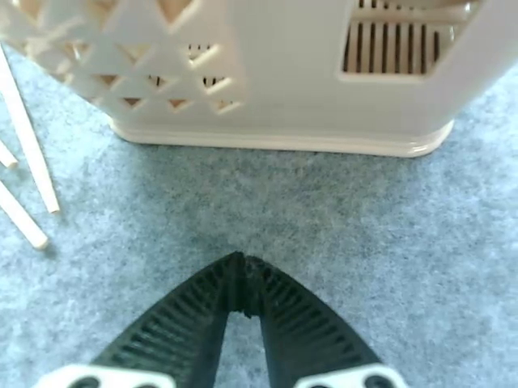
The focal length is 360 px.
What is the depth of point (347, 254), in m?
0.140
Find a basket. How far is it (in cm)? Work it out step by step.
Position in the image: (275, 89)
Edges: (54, 78), (498, 78)
Size in the image = 498 − 54 = 444 px
Physical size ≈ 12.4 cm
Distance = focal length × physical size / size in the image = 360 × 12.4 / 444 = 10.1 cm
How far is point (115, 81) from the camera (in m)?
0.109
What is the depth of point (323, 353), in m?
0.083
